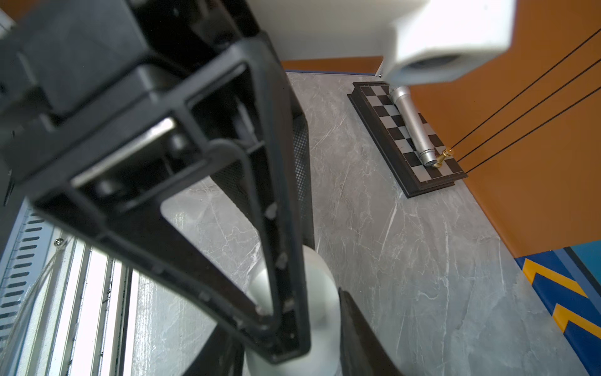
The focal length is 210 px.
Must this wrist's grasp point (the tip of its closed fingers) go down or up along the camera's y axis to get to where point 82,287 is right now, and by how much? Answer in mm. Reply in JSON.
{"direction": "down", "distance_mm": 78}

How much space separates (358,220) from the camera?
16.30 inches

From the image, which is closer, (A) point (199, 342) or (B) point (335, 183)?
(A) point (199, 342)

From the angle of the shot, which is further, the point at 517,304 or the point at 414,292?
the point at 517,304

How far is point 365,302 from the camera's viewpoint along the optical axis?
34.3 centimetres

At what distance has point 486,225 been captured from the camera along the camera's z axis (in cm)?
48.1

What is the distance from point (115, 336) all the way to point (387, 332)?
0.379 meters

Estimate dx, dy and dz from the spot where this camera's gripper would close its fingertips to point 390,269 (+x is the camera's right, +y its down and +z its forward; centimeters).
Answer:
(17.3, 9.4, 28.5)

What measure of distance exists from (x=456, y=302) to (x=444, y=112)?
459 millimetres

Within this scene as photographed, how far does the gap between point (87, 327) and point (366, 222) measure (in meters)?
0.438

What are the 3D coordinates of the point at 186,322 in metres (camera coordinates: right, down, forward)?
(-0.145, 0.175, 0.284)

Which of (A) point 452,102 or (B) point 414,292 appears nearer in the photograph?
(B) point 414,292

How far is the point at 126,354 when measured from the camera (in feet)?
0.848

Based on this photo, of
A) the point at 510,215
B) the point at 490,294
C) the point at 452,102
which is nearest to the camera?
the point at 490,294

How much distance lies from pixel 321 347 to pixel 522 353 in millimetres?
515

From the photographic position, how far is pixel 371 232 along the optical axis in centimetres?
40.8

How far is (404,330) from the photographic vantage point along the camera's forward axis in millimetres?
336

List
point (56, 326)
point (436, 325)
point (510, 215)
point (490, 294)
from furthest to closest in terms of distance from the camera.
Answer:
1. point (510, 215)
2. point (490, 294)
3. point (436, 325)
4. point (56, 326)

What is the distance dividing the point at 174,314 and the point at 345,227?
29.7 centimetres

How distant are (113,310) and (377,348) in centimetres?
35.2

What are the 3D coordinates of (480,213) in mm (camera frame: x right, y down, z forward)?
(438, 66, 494)

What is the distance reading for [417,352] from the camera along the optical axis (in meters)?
0.324

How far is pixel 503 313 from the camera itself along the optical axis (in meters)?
0.388

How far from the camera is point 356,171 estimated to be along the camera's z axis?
473 mm

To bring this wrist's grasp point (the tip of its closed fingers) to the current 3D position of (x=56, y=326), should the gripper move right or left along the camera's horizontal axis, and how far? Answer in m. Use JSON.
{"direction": "left", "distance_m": 0.290}

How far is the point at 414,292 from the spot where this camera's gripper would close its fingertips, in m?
0.369

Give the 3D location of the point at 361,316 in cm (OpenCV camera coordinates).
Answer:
(2.5, 4.6, 7.8)
